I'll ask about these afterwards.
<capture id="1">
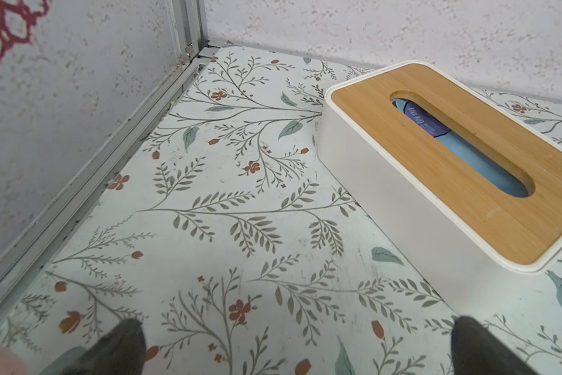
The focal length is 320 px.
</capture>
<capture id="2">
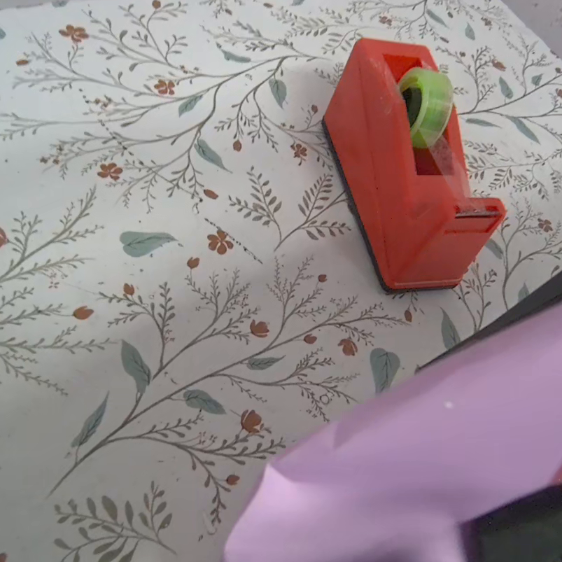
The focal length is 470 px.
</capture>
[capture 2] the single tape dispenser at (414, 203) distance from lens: 27.2 cm.
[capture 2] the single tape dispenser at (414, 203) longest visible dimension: 16.4 cm.
